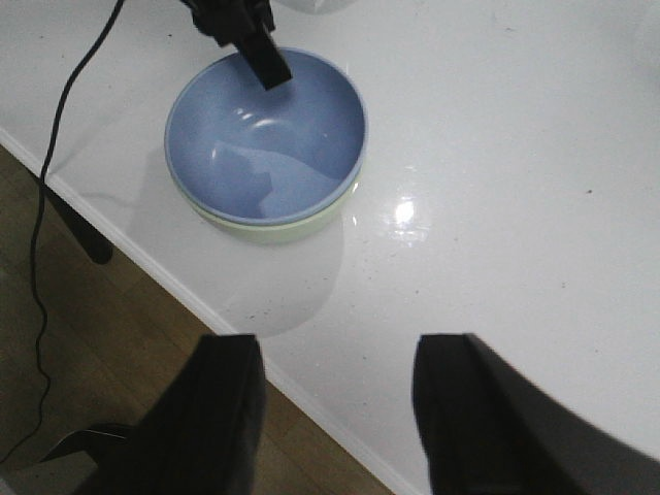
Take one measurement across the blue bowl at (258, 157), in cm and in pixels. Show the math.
Real size ≈ 13.1 cm
Edge pixels: (165, 142), (365, 134)
Size in the image = √((365 − 165)² + (142 − 134)²) = 200 px
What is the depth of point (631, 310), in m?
0.356
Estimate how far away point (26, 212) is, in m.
1.313
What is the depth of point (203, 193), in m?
0.349
